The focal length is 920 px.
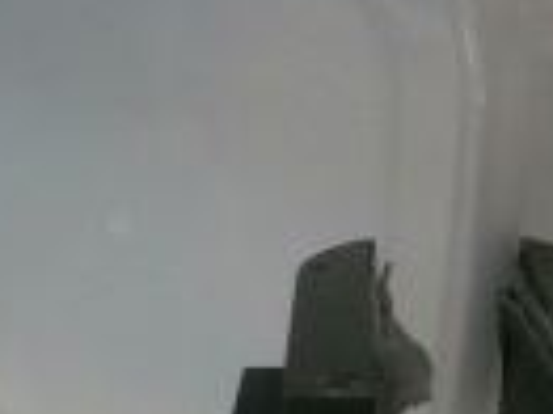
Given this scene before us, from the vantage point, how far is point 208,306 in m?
0.136

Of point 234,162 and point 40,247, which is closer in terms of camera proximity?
point 234,162

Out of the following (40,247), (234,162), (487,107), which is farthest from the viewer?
(40,247)

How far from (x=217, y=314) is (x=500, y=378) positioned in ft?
0.167

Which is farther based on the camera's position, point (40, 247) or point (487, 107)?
point (40, 247)

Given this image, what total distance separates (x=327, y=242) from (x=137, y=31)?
0.046 metres

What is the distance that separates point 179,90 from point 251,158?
0.017 m

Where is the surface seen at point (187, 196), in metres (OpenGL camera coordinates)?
(-0.012, 0.001, -0.134)

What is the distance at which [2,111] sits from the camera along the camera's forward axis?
16.8 centimetres

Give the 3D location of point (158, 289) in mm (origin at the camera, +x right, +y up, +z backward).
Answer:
(-18, -13, -145)

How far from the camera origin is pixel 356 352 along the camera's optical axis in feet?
0.251

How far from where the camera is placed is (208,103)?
0.125 metres

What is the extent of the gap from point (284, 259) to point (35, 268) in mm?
68

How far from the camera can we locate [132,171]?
5.65 inches

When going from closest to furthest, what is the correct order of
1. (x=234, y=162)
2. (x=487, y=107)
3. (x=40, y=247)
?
(x=487, y=107) < (x=234, y=162) < (x=40, y=247)

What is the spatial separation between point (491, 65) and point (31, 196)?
0.335 feet

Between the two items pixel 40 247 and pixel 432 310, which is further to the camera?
pixel 40 247

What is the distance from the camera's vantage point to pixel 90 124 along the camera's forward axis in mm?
150

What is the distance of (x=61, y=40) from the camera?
0.490 feet

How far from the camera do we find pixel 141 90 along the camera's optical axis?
0.448 feet

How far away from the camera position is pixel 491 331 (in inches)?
3.71

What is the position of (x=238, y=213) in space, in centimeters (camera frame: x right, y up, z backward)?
(-0.5, -0.1, -12.5)

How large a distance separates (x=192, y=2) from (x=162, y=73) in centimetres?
1.3
